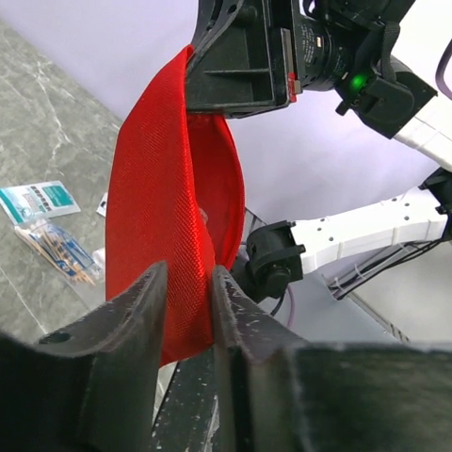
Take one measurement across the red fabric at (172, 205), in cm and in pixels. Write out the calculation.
Real span ≈ 8.0 cm
Opposite edges: (109, 199), (244, 212)
Span in pixels = √((244 - 109)² + (212 - 199)²) = 136 px
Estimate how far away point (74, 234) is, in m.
0.484
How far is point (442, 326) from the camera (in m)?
0.909
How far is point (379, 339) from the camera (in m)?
0.847
